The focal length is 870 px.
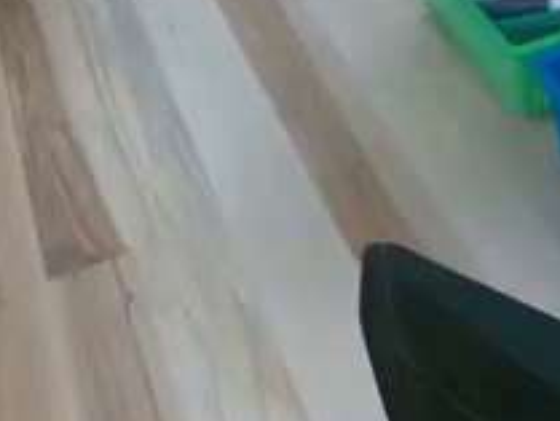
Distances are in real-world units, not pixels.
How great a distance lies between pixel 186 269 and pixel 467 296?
1.001 feet

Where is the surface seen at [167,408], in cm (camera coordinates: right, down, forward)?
(-4.6, 7.9, 35.6)

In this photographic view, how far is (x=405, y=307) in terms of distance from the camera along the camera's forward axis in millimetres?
100

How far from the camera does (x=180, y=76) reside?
46.6 centimetres

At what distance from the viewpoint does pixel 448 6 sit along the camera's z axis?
16.57 inches

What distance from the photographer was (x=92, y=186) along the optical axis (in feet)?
1.407

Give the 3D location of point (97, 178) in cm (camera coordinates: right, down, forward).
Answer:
(-9.1, -1.6, 43.3)

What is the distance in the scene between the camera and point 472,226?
0.391m

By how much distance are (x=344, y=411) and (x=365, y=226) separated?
0.084 meters

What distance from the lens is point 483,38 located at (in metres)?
0.398

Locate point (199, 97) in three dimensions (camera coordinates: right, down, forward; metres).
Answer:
(-0.042, -0.059, 0.456)

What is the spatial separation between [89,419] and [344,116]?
0.187 metres

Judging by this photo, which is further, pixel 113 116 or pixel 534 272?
pixel 113 116

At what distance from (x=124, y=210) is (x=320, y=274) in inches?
3.88

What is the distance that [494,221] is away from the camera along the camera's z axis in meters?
0.392

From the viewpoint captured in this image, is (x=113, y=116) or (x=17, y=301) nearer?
(x=17, y=301)

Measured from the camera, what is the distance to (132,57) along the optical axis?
0.480 metres

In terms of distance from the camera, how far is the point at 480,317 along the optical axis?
90 mm

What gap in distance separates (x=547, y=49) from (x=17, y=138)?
26.0 cm

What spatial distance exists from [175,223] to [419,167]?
0.367ft
